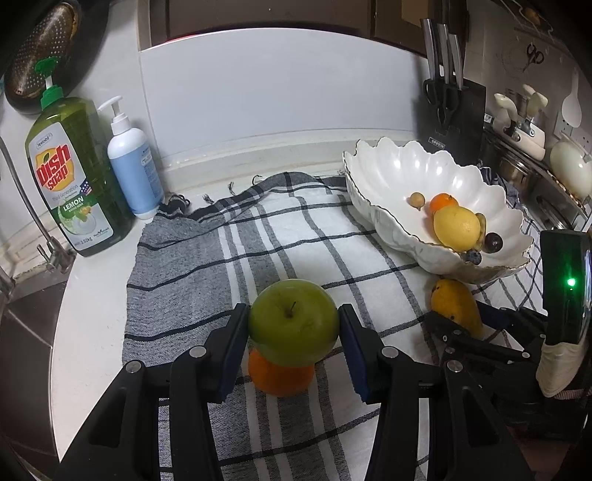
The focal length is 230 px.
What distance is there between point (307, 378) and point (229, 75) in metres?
0.372

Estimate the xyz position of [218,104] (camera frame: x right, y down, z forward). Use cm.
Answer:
(-11.2, -21.9, 27.7)

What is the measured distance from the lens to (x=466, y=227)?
198 mm

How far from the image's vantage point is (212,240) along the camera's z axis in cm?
25.6

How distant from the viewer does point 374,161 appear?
0.314 m

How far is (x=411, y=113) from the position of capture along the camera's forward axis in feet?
1.252

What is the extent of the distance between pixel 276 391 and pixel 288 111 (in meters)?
0.373

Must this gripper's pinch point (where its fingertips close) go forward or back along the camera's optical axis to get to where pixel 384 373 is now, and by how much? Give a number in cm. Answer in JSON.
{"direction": "back", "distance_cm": 6.2}

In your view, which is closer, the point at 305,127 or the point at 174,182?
the point at 174,182

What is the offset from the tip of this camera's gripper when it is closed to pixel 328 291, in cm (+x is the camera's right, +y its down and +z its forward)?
(3.4, 0.3, 8.1)

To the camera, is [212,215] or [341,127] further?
[341,127]

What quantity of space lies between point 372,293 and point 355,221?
0.108 m

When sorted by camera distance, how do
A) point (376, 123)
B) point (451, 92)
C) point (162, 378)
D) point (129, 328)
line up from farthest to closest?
point (376, 123) → point (451, 92) → point (129, 328) → point (162, 378)

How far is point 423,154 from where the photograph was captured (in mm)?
326

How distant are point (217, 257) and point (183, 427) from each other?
0.683 feet

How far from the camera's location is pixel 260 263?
0.234 m

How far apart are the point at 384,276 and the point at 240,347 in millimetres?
175

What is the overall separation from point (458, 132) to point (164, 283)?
0.525m

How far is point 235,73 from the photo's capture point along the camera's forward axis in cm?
24.9

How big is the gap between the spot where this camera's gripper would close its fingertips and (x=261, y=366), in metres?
0.044

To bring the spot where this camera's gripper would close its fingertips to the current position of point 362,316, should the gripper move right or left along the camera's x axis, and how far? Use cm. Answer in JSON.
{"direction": "right", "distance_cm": 6.2}

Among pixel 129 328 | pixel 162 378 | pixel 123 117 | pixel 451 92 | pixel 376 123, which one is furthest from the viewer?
pixel 376 123

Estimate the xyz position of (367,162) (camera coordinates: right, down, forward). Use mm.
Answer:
(110, -131, 306)

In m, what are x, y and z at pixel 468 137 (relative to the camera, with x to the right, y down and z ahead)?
(0.353, -0.229, 0.312)

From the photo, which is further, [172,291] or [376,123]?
[376,123]

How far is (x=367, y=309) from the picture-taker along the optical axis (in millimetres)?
197

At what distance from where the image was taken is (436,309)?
17.2 centimetres
